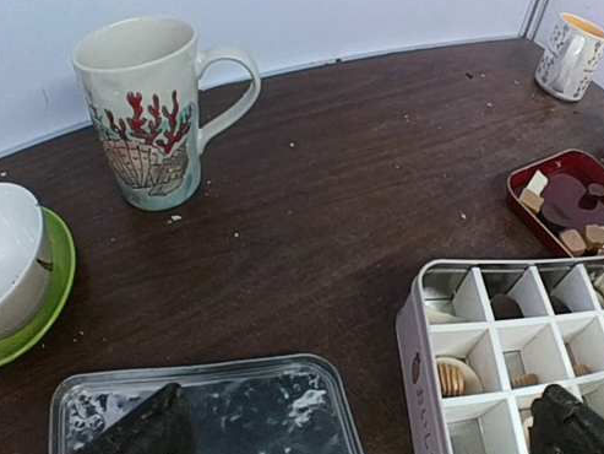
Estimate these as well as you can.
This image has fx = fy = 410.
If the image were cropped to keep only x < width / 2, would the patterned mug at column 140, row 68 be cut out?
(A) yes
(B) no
(B) no
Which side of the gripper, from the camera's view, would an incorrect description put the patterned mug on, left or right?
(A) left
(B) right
(B) right
